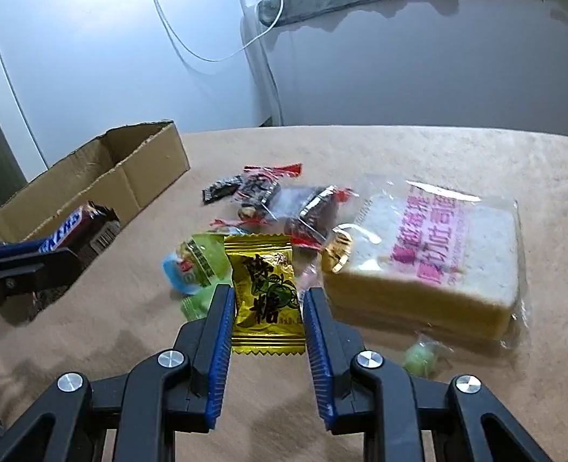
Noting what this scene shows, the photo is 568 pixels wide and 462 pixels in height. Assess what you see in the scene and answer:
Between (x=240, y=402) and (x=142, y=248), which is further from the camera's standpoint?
(x=142, y=248)

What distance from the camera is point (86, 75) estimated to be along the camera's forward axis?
40.4cm

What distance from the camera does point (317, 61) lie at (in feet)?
2.454

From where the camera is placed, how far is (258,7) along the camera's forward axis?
2.298 feet

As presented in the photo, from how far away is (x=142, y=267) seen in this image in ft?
0.852

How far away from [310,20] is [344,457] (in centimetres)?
82.7

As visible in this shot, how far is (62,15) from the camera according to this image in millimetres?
335

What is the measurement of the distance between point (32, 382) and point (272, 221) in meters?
0.218

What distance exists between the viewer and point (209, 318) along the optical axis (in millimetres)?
99

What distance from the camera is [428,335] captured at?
0.514ft

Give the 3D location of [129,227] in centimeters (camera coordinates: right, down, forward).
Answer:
(-16.0, -0.2, 31.9)

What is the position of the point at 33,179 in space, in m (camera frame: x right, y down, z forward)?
(-0.336, -0.065, 0.351)

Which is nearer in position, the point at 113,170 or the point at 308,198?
the point at 308,198

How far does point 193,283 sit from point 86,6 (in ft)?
1.580

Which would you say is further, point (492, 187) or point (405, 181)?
point (492, 187)

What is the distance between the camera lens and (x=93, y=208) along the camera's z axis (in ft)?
0.524

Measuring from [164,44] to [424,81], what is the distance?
0.572 m

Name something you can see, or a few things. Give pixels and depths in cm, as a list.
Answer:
- cardboard box (134, 179): 32.4 cm
